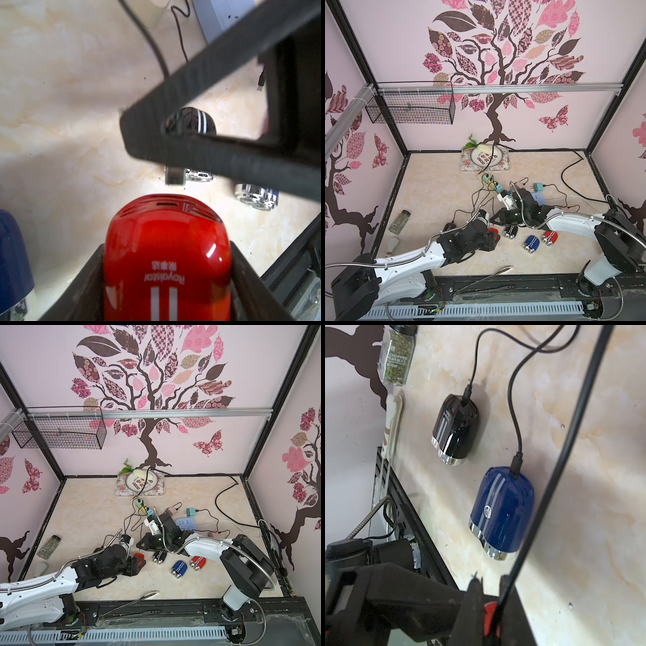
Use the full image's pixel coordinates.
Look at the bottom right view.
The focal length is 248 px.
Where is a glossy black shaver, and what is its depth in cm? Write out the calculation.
Pixel: (455, 434)
Opposite edges: (444, 462), (467, 395)
Span in pixels = √((467 − 444)² + (462 − 395)²) = 71 px
True span ≈ 7.3 cm
Distance = focal length × true span ÷ span in pixels = 248 × 7.3 ÷ 71 = 25.5 cm
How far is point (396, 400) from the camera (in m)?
0.46
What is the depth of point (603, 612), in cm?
16.6
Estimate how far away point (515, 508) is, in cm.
20.0
